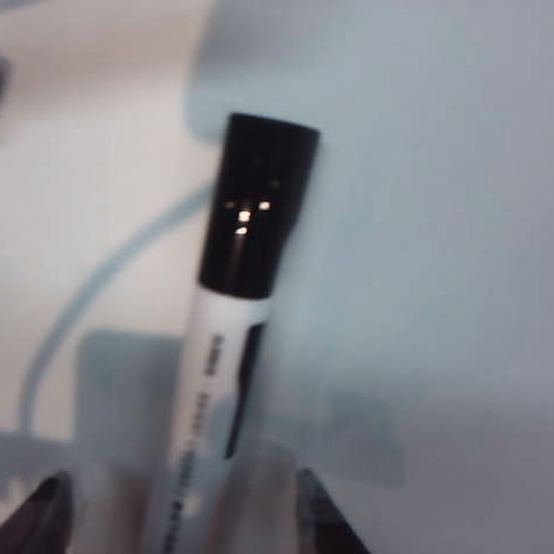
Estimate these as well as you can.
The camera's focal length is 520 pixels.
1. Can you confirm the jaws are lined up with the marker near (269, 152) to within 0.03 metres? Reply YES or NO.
NO
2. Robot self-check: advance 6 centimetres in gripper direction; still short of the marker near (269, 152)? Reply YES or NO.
NO
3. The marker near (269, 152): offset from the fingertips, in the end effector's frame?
0.015 metres to the right, 0.053 metres up, 0.026 metres forward
